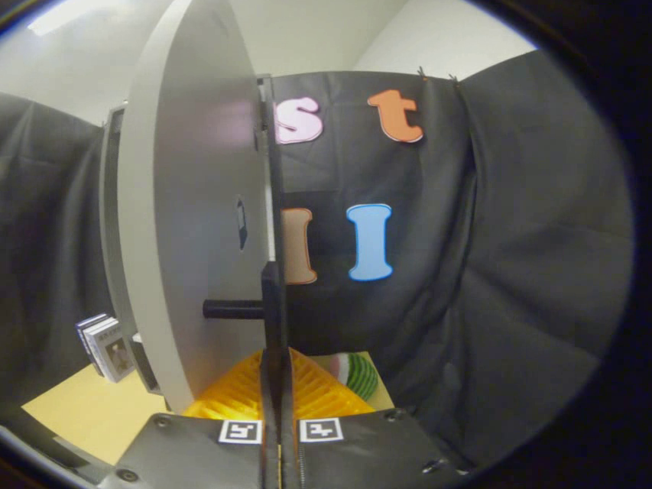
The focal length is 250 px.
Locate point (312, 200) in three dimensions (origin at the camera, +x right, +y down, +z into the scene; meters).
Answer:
(-0.022, -0.088, 0.431)

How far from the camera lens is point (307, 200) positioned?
43.0 cm

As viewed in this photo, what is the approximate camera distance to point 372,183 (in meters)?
0.436

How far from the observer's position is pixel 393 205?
0.442m

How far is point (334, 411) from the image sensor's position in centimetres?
7.5

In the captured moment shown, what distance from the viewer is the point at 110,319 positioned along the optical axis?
0.196 m

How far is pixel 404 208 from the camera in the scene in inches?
17.47

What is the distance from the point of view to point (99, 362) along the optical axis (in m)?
0.162

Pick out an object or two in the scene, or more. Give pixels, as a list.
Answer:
- watermelon-patterned shoe [358,373]
- yellow tabletop [93,418]
- shoe cabinet door [193,196]
- short black handle [231,309]

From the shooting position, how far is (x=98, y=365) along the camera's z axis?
165mm
